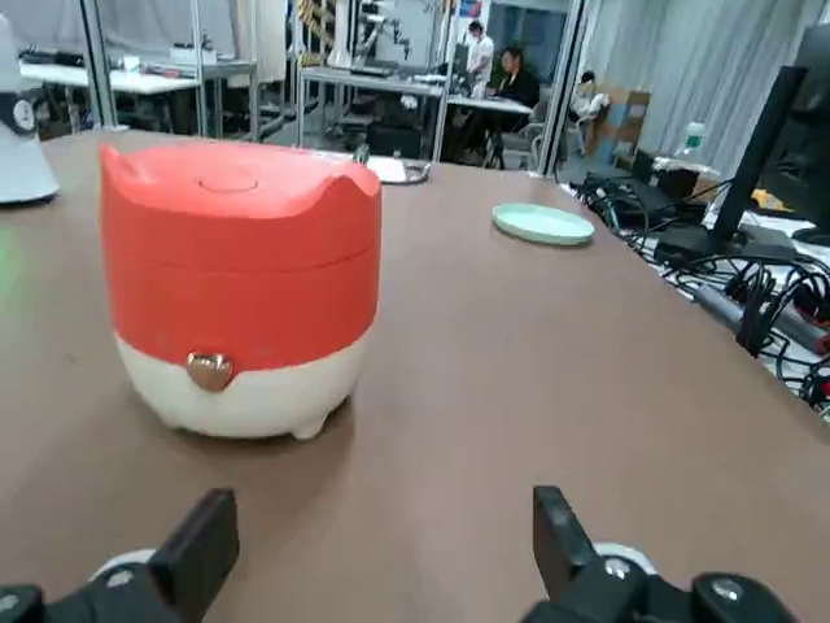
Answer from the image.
Input: Under 40 cm from my fingertips to the lid at (205, 207)?
Output: yes
